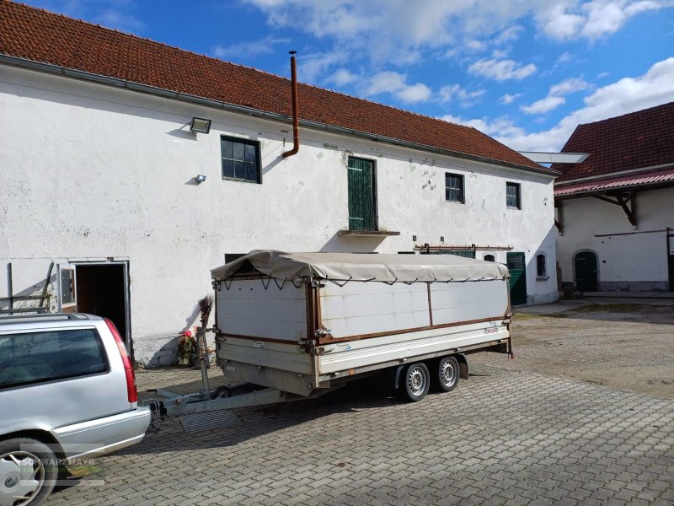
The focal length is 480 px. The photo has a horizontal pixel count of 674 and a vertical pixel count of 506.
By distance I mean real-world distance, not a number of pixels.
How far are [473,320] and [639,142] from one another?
22.8 m

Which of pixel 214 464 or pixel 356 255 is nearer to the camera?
pixel 214 464

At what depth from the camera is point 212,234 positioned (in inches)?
454

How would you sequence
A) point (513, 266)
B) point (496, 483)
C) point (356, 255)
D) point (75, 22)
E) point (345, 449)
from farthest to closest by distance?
point (513, 266) > point (75, 22) > point (356, 255) > point (345, 449) > point (496, 483)

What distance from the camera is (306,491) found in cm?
444

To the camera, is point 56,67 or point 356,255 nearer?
point 356,255

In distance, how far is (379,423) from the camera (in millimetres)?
6328

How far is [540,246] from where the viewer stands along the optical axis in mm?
21750

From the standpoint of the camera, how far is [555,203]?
88.2 feet

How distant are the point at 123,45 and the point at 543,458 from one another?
13.2 meters

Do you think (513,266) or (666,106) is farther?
(666,106)

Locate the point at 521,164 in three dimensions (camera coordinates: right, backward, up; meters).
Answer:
(8.05, -20.84, 3.87)

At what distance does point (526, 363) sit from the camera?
9.96m

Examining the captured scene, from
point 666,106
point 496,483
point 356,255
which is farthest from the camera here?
point 666,106

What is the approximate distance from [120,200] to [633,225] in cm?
2357

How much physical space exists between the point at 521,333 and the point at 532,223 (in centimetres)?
889

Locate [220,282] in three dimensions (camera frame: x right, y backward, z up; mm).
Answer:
(-1822, -7480, -454)

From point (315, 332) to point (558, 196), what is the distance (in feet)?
78.1

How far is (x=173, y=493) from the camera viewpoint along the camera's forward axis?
4.49m

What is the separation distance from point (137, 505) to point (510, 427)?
431 centimetres

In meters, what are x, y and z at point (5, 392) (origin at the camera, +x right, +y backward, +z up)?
(-2.78, -4.02, -1.17)

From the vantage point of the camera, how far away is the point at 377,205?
15133 millimetres

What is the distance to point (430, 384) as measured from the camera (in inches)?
307
